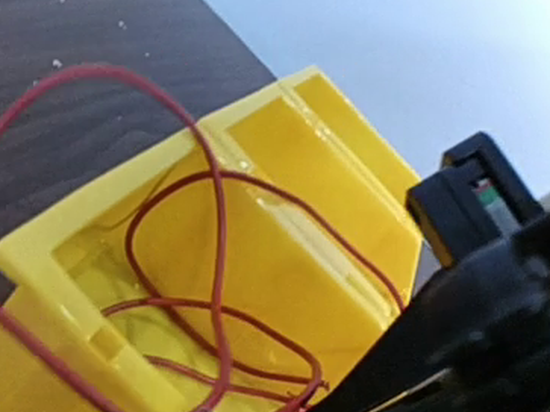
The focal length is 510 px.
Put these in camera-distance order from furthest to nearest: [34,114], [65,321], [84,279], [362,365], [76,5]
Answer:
[76,5]
[34,114]
[84,279]
[362,365]
[65,321]

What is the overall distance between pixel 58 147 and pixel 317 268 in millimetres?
150

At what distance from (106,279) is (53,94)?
12.2 cm

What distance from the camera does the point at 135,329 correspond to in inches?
8.55

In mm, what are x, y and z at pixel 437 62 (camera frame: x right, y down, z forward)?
(198, -174, 583)

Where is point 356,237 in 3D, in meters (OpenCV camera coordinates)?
(0.053, 0.020, 0.329)

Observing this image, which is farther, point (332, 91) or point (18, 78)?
point (332, 91)

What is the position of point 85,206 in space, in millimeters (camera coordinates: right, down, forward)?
(-51, 1, 131)

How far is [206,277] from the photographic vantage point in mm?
228

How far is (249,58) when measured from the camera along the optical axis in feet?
1.839

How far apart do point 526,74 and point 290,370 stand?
0.499 m

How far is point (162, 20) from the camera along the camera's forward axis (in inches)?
17.86

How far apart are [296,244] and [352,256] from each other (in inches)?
1.47

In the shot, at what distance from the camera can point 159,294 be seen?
0.236 metres

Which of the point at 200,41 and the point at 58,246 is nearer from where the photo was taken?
the point at 58,246

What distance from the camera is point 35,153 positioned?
0.781ft

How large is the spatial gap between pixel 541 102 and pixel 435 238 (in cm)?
54.2

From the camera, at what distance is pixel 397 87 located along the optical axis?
23.89 inches

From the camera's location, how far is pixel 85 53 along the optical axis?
324mm

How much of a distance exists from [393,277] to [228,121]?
0.547ft

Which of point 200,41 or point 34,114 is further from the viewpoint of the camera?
point 200,41

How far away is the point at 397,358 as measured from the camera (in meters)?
0.122

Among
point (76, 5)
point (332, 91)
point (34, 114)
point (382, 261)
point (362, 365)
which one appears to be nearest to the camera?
point (362, 365)
